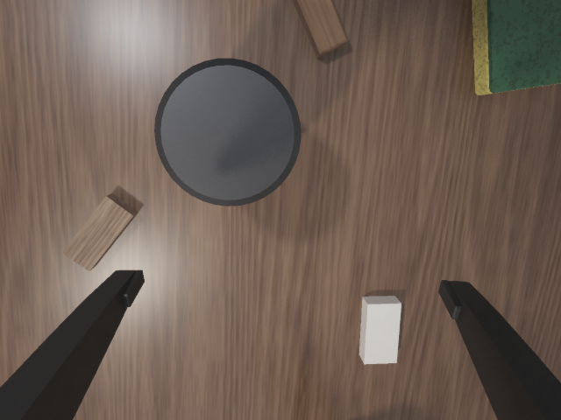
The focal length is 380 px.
In camera coordinates, the can near (227, 132) has a depth of 187 mm.
The real-world distance between pixel (126, 248) and the sponge near (515, 45) is approximately 334 mm.
The estimated depth of the sponge near (515, 45) from the camera is 273 mm.
From the block near (100, 232) to pixel (462, 345) it is 331 mm.
